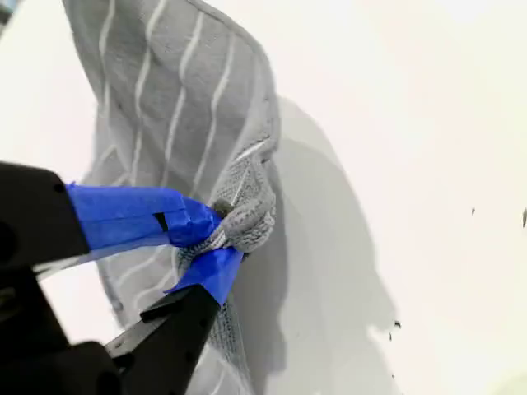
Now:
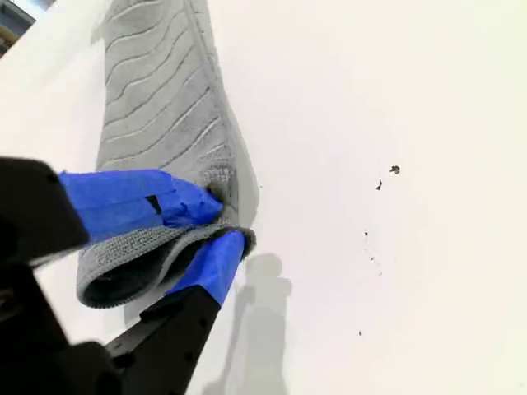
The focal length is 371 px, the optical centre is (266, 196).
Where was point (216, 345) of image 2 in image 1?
out of view
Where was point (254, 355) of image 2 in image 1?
out of view
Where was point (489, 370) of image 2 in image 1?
out of view
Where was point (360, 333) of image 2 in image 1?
out of view
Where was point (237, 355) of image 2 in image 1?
out of view
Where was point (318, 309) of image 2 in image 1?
out of view
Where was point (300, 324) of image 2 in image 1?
out of view
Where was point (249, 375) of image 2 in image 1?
out of view
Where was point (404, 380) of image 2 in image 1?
out of view
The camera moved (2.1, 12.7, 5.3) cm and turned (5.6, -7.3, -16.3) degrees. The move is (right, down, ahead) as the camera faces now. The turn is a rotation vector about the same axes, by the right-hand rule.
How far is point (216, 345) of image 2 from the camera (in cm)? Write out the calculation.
In image 1: out of view, so can't triangulate
Depth ≈ 16.8 cm
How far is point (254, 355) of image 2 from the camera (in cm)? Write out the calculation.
In image 1: out of view, so can't triangulate
Depth ≈ 15.5 cm
